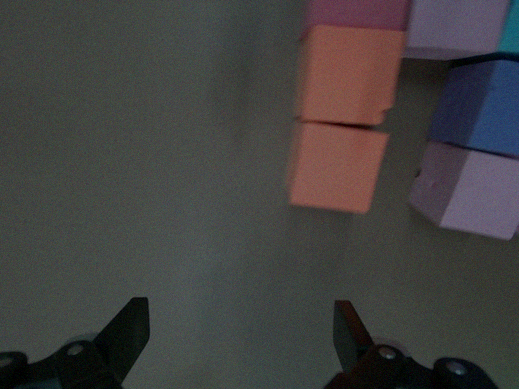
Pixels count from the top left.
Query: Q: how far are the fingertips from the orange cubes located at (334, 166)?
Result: around 0.121m
